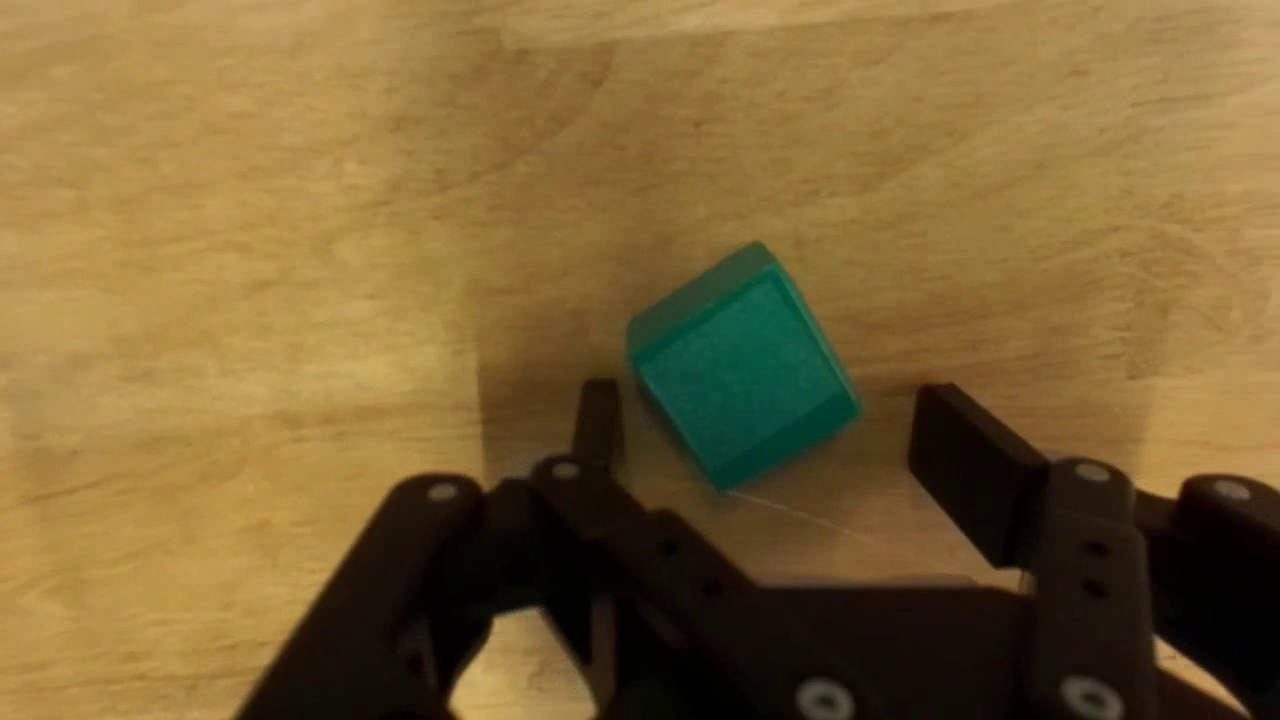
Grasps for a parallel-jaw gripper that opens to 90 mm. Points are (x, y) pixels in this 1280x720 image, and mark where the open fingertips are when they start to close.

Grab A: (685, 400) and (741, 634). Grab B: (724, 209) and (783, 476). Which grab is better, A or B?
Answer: B

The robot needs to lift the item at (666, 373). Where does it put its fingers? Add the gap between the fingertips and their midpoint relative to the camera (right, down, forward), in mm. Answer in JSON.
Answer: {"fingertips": [[620, 426], [856, 289]], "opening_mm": 57, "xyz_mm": [20, -1, 156]}

